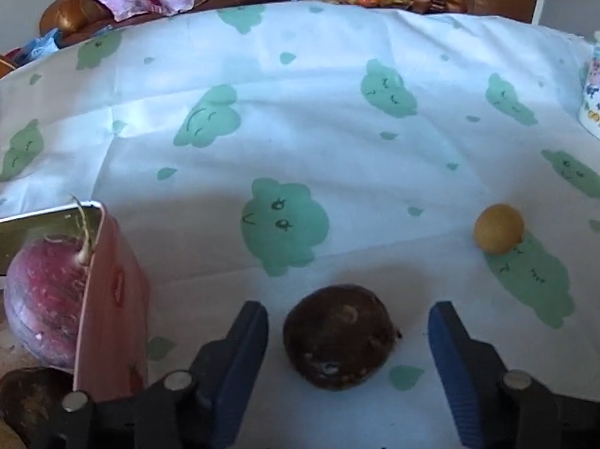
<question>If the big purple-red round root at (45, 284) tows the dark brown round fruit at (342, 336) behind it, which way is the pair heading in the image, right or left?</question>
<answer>Left.</answer>
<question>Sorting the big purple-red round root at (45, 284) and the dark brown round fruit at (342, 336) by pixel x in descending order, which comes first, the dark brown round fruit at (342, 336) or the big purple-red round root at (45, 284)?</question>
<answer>The dark brown round fruit.</answer>
